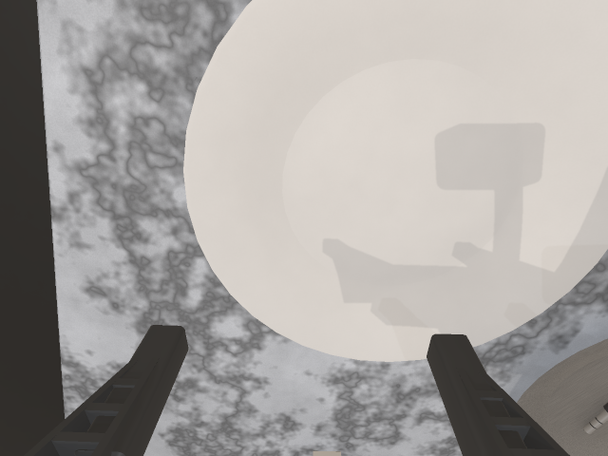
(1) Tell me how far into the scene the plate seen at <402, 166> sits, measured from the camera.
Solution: 20.7 cm.
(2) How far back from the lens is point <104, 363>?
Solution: 29.6 cm.
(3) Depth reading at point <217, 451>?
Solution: 35.2 cm.
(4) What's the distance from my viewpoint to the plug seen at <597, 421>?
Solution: 30.0 cm.
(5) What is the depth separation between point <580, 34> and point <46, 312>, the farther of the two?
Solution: 103.5 cm.
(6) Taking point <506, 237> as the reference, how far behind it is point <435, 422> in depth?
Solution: 9.8 cm.
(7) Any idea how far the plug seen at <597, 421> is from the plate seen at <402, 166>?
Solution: 30.3 cm.
